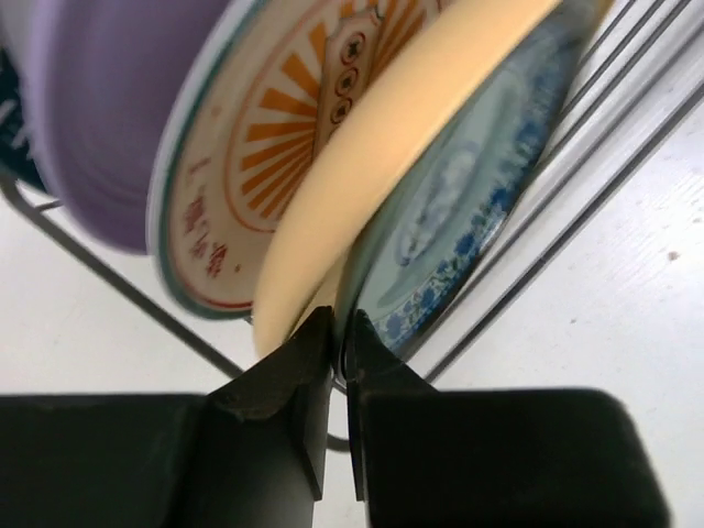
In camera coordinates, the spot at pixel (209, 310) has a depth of 18.8 cm.
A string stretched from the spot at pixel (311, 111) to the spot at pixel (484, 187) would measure 8.3 cm.
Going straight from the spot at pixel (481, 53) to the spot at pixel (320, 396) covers 8.4 cm.
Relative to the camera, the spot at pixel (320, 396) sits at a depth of 9.9 cm.
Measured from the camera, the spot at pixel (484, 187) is 19.3 cm away.
